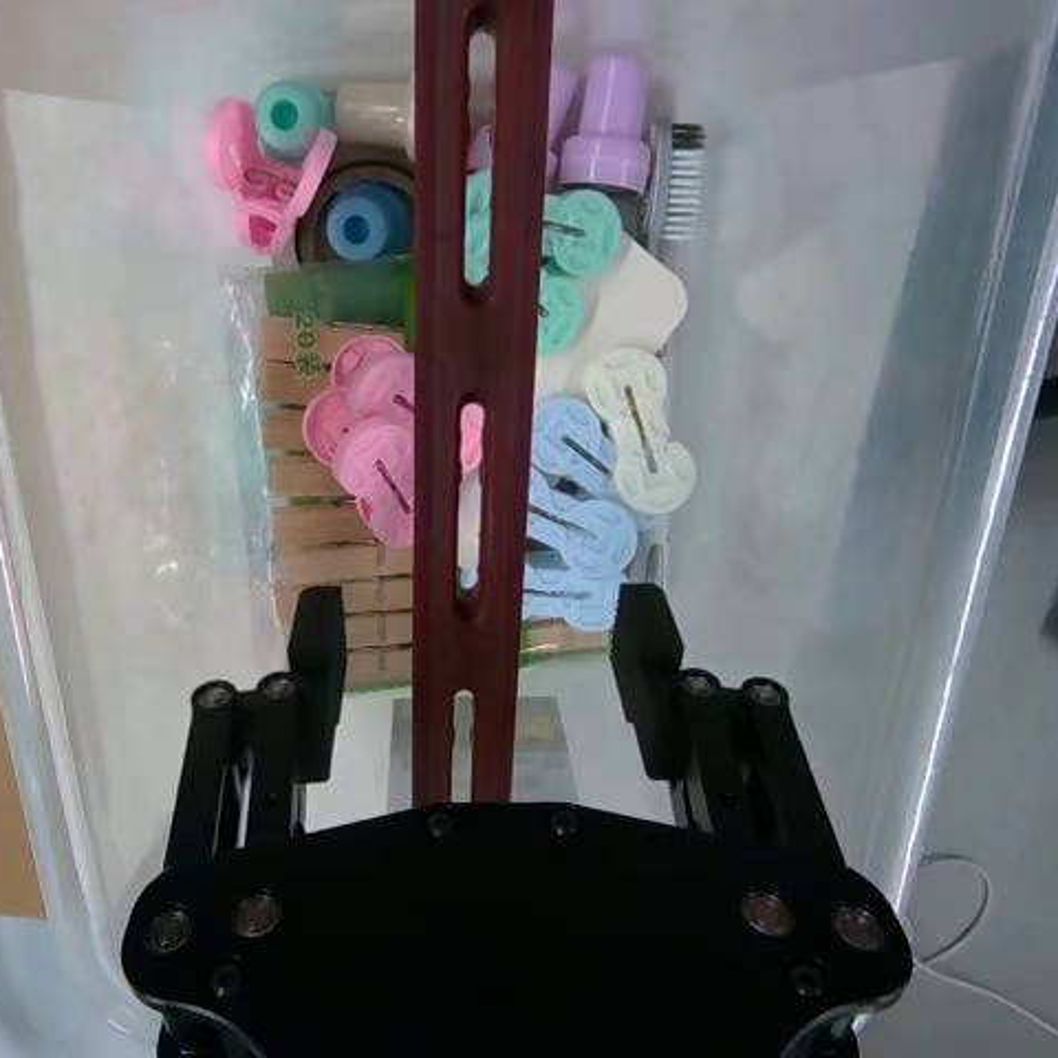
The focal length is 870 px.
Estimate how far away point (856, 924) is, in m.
0.11
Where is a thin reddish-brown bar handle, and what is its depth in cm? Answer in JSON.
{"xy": [477, 331], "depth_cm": 14.4}
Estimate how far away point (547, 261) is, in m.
0.27
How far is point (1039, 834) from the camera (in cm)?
104.2
